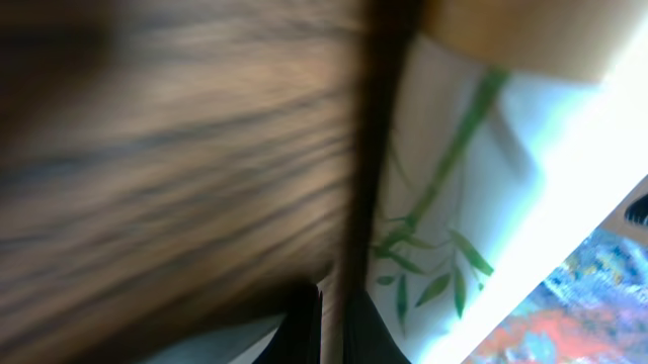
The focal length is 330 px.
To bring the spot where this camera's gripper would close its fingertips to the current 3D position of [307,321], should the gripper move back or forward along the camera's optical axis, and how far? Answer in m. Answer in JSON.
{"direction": "back", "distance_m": 0.024}

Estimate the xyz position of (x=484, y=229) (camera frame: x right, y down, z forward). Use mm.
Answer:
(33, 9, 67)

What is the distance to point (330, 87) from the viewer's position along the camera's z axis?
2.55 inches

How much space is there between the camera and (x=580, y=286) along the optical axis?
75.5 centimetres

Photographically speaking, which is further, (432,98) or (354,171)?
(354,171)

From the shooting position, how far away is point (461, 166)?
6.3cm

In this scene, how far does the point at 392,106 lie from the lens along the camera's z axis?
0.085 metres

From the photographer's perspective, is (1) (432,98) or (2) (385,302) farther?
(2) (385,302)

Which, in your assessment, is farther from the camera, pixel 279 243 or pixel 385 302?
pixel 385 302

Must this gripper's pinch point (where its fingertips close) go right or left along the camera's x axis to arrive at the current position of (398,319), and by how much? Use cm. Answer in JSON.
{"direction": "right", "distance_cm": 2.2}

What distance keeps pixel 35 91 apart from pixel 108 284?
1.11 inches

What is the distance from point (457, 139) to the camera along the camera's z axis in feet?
0.202

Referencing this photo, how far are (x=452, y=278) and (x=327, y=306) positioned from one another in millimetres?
47

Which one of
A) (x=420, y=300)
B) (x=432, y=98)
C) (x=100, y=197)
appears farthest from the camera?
(x=420, y=300)

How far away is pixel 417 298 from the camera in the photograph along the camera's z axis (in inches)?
3.36

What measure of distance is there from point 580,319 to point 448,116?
986 mm

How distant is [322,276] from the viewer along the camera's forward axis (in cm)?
9.7

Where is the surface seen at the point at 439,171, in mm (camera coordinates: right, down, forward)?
(23, -2, 67)

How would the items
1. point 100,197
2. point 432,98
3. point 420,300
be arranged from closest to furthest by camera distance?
point 100,197 < point 432,98 < point 420,300

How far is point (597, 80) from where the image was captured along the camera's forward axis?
5.0 cm

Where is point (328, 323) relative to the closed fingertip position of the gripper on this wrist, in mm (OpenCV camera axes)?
(2, 16, 20)

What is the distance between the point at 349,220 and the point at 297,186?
0.099ft

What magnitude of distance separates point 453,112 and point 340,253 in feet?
0.182

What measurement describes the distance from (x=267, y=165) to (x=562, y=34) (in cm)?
5.0

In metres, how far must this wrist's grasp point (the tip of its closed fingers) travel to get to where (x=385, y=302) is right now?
0.018

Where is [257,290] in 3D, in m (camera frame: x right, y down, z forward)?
(-0.016, 0.025, 0.076)

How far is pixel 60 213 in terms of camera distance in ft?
0.126
